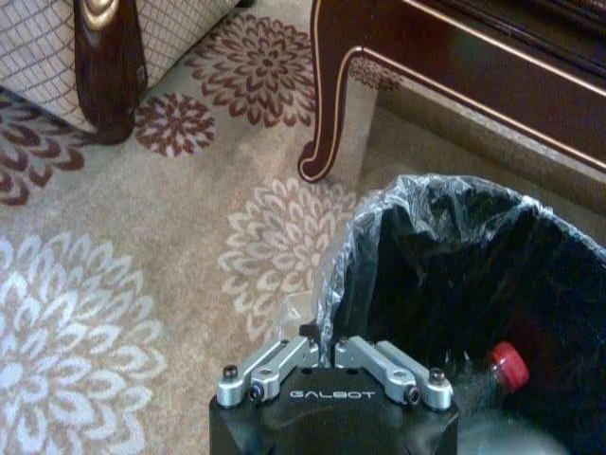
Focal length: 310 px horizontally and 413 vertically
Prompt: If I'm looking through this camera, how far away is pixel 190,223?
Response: About 71.4cm.

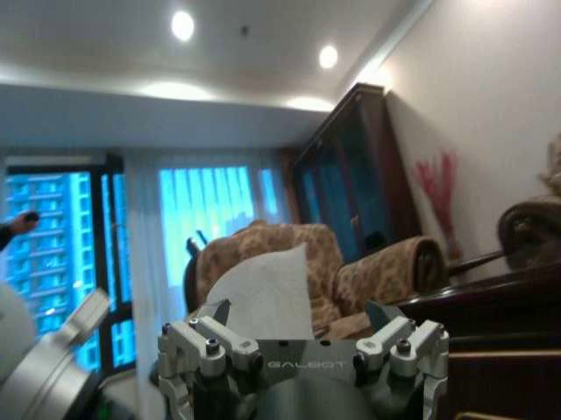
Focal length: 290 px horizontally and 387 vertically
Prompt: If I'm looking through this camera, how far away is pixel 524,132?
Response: About 210.6cm.

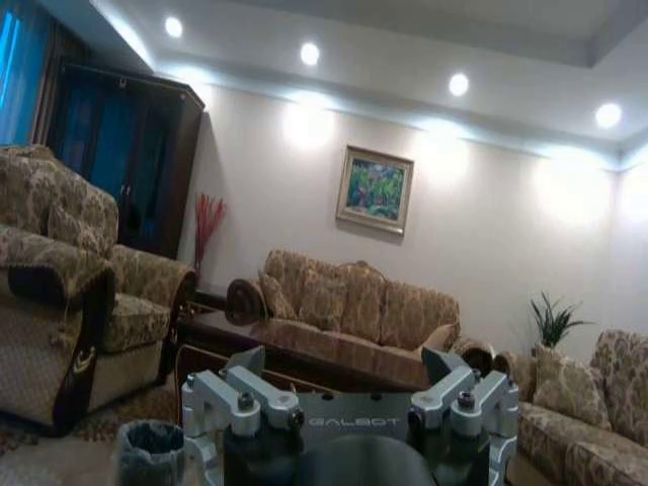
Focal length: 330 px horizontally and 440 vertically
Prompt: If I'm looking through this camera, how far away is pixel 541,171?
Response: About 359.3cm.

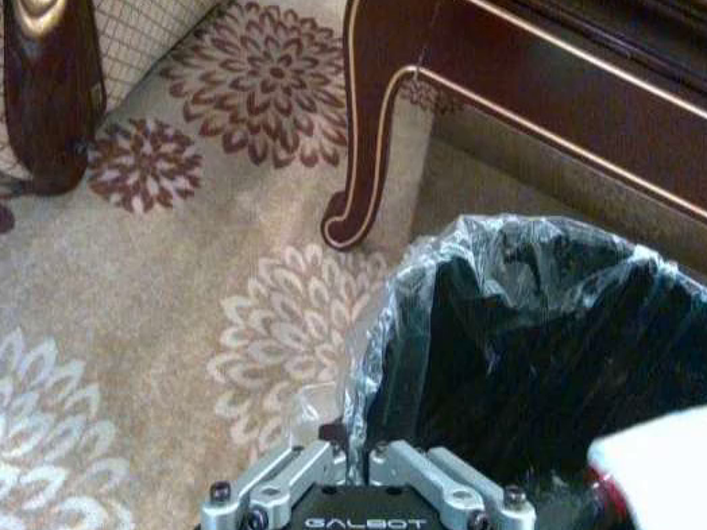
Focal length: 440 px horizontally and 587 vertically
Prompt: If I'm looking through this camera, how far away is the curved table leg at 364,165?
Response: About 74.5cm.

